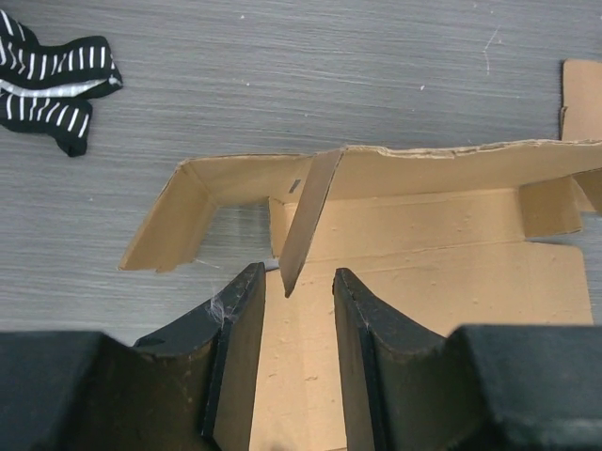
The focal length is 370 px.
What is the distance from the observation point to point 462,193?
38.5 cm

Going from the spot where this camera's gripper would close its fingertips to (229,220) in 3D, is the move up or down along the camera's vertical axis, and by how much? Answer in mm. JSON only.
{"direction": "up", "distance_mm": 23}

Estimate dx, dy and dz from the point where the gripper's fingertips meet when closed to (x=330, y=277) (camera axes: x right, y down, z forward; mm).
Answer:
(30, 32, 211)

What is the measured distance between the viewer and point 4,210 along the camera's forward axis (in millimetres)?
331

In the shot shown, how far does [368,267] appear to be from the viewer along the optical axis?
36.6 cm

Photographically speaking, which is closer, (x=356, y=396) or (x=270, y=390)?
(x=356, y=396)

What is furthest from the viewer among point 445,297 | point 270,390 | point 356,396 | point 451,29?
point 451,29

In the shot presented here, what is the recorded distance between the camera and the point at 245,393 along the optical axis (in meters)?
0.111

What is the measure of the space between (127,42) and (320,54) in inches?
7.56

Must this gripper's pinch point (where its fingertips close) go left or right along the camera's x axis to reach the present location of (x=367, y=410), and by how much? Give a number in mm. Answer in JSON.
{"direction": "right", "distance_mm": 17}

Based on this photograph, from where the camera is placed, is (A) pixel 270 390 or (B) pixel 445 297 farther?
(B) pixel 445 297

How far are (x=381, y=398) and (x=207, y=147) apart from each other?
0.328m

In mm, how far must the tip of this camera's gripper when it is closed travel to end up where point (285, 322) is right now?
216

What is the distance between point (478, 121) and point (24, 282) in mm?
476

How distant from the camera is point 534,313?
383 millimetres

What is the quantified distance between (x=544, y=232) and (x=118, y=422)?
1.398 ft

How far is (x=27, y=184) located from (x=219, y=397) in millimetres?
357

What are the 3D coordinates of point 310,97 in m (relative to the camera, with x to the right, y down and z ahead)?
(0.009, -0.133, 0.376)

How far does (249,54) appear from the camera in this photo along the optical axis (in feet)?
1.221

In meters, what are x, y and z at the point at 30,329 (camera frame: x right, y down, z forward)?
(-0.242, 0.091, 0.325)

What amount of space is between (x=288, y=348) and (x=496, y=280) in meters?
0.226

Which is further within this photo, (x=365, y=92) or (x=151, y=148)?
(x=365, y=92)

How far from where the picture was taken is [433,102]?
392 mm

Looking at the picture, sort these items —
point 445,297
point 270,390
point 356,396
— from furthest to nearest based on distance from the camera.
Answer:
point 445,297 → point 270,390 → point 356,396

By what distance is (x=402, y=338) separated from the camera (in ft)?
0.247

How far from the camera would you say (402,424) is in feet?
0.206

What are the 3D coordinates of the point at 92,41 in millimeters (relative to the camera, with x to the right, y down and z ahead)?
(-196, -174, 342)
